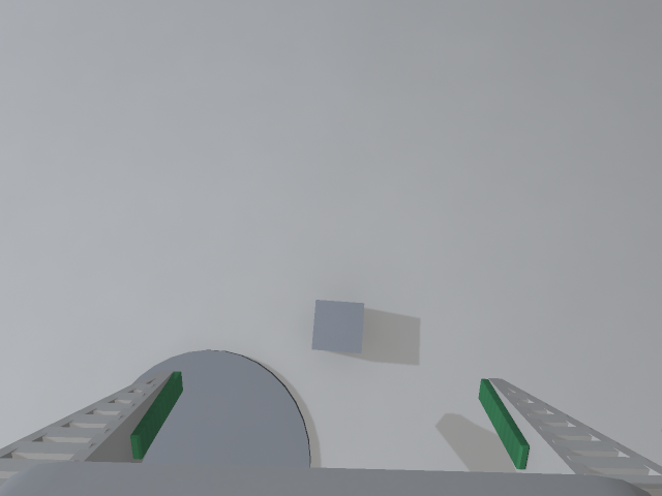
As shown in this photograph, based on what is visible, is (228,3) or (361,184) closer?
(361,184)

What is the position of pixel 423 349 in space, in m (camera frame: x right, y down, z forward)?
(0.046, 0.050, 0.199)

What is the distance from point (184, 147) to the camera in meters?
0.231

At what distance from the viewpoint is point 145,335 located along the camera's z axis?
20.7cm

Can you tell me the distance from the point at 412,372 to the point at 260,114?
16.5 cm

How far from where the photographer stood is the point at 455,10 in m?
0.244

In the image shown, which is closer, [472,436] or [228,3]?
[472,436]

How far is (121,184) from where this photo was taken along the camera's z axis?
22.8 cm

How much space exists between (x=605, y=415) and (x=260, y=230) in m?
0.191

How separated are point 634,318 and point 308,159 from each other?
0.185 meters

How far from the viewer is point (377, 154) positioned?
0.225 metres

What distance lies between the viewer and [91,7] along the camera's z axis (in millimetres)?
257

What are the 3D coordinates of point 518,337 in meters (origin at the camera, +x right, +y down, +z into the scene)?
(0.093, 0.044, 0.199)

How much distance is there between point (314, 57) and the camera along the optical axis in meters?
0.241

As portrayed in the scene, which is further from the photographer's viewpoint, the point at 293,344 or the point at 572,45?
the point at 572,45

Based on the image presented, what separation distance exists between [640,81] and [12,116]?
1.203 ft

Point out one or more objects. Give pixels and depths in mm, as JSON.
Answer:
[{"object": "block", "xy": [338, 327], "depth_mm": 182}, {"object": "coaster", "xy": [229, 415], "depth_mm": 193}]

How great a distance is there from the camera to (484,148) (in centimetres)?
22.3
